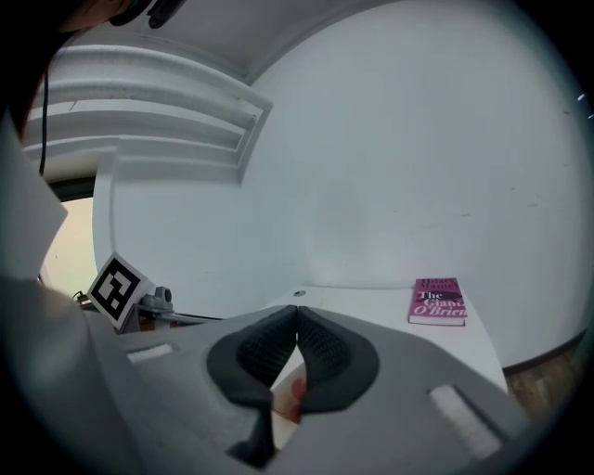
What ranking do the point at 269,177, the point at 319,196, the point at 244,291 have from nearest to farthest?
the point at 319,196
the point at 269,177
the point at 244,291

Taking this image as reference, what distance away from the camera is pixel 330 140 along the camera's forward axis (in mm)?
618

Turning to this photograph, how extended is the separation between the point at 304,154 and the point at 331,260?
59.7 cm

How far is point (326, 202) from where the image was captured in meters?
0.687

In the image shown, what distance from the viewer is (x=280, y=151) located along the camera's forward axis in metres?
0.820

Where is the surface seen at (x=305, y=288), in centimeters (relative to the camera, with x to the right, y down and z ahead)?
(5.0, 29.5, 76.6)

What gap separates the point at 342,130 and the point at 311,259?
0.696 metres

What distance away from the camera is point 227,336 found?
0.178ft

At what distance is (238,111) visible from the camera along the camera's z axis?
2.625 ft

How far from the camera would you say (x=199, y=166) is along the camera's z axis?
0.886m

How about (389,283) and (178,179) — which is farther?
(178,179)

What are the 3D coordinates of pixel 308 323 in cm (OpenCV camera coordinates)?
(0.8, 5.8, 8.5)

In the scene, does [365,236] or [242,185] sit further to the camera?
[242,185]

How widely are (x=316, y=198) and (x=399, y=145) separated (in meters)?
0.456

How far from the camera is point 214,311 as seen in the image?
838 mm

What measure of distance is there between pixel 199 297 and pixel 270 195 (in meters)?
0.844

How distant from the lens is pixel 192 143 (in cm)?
84.5

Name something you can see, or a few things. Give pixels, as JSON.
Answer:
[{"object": "book", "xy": [438, 301]}]
